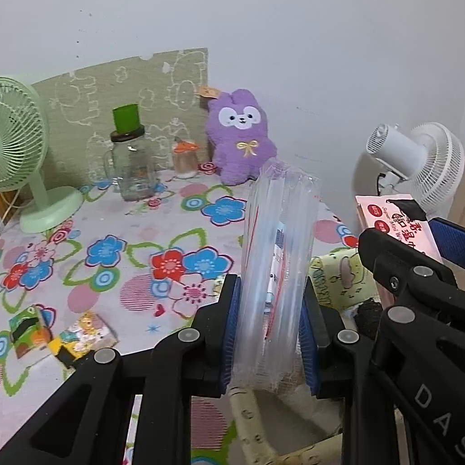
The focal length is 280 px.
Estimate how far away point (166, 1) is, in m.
0.45
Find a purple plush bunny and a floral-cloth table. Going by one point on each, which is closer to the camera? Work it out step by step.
Purple plush bunny: at (240, 134), depth ≈ 54.5 cm
Floral-cloth table: at (103, 251), depth ≈ 38.5 cm
Compare the depths: 38.5 < 54.5
Answer: floral-cloth table
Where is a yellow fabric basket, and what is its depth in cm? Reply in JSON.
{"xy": [262, 433], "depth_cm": 11.8}
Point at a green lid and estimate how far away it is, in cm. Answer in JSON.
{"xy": [126, 119], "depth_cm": 44.3}
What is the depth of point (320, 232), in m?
0.43
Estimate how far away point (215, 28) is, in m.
0.52
